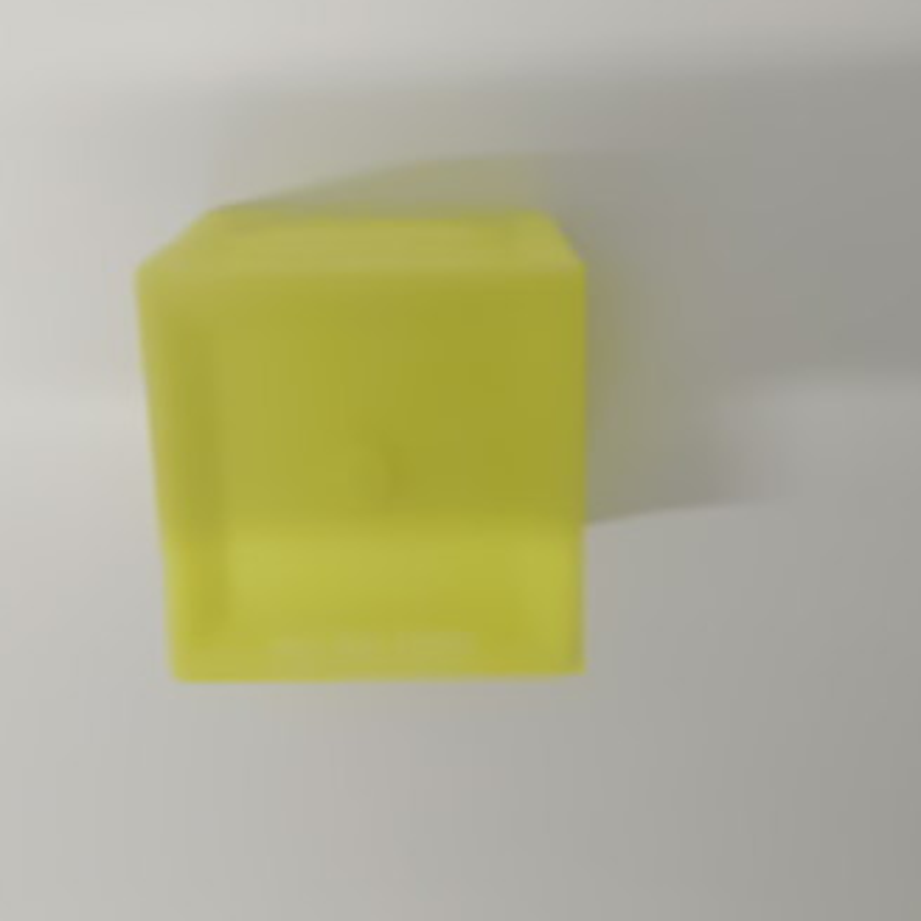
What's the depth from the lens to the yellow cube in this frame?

Approximately 0.175m.

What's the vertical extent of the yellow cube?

Approximately 0.054m.

